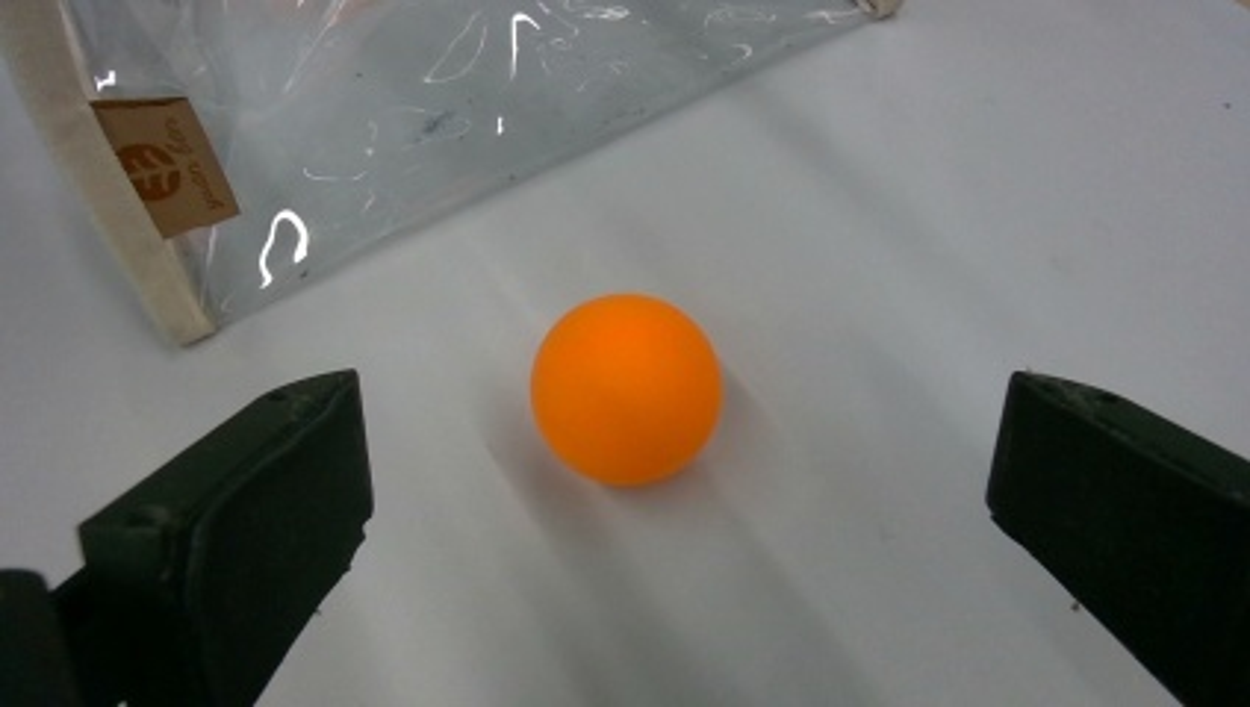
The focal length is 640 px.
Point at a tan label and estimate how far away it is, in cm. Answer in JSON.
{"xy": [160, 163], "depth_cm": 14.1}
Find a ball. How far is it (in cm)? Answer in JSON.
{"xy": [626, 387], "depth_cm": 11.8}
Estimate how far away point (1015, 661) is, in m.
0.128
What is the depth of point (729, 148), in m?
0.194
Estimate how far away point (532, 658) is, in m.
0.129
